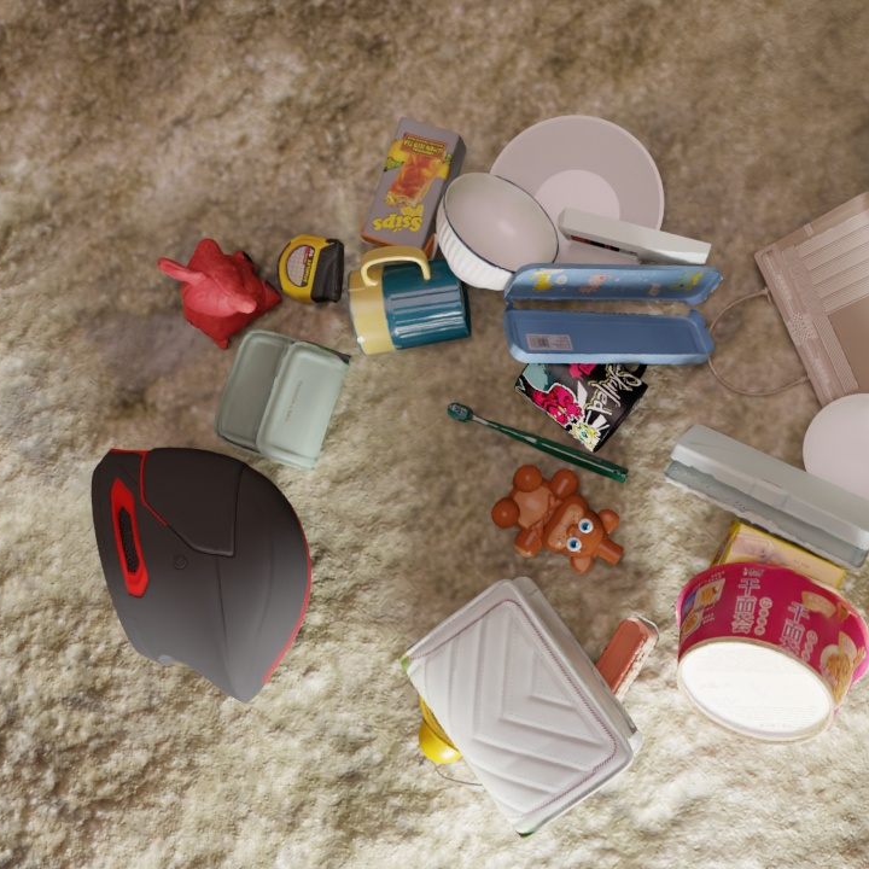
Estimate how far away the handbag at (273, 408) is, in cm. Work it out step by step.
Opposite edges: (304, 340), (264, 458)
True span ≈ 12.2 cm
Span in pixels = √((304 − 264)² + (458 − 340)²) = 125 px
Focal length ≈ 1110 px
Distance from the camera = focal length × true span ÷ span in pixels = 1110 × 12.2 ÷ 125 = 108.3 cm
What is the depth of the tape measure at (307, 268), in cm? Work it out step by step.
Opposite edges: (311, 235), (311, 303)
True span ≈ 6.8 cm
Span in pixels = 303 − 235 = 68 px
Distance from the camera = focal length × true span ÷ span in pixels = 1110 × 6.8 ÷ 68 = 111.0 cm
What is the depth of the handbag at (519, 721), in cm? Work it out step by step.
Opposite edges: (452, 614), (589, 796)
True span ≈ 20.4 cm
Span in pixels = √((589 − 452)² + (796 − 614)²) = 228 px
Distance from the camera = focal length × true span ÷ span in pixels = 1110 × 20.4 ÷ 228 = 99.3 cm
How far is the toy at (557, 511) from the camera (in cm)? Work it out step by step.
Opposite edges: (491, 518), (619, 518)
True span ≈ 12.3 cm
Span in pixels = 619 − 491 = 128 px
Distance from the camera = focal length × true span ÷ span in pixels = 1110 × 12.3 ÷ 128 = 106.7 cm
